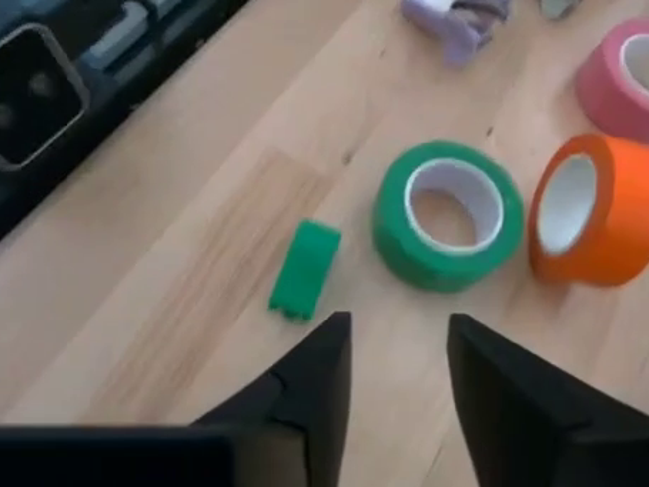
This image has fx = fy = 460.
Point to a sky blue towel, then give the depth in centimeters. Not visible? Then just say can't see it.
can't see it
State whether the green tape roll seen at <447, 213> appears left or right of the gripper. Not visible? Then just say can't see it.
Right.
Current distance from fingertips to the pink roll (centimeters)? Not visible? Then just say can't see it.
23.0 centimeters.
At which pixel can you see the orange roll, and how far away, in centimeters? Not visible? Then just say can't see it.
<599, 207>, 16.7 centimeters
